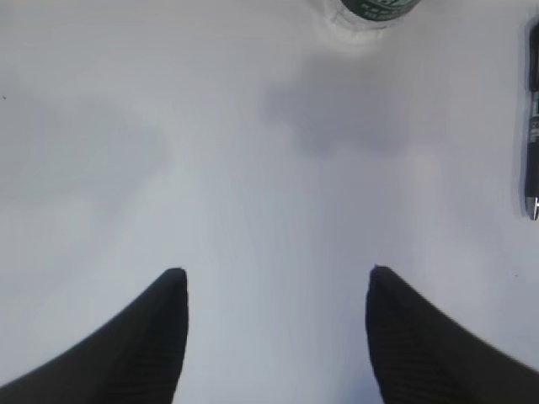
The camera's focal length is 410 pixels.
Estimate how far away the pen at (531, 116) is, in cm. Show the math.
True size ≈ 12.5 cm
Opposite edges: (531, 30), (531, 219)
Size in pixels = 219 − 30 = 189 px
Depth = focal length × true size / size in pixels = 410 × 12.5 / 189 = 27.1 cm
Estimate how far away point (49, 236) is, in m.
0.26
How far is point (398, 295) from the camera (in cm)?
9.8
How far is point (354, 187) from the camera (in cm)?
27.3
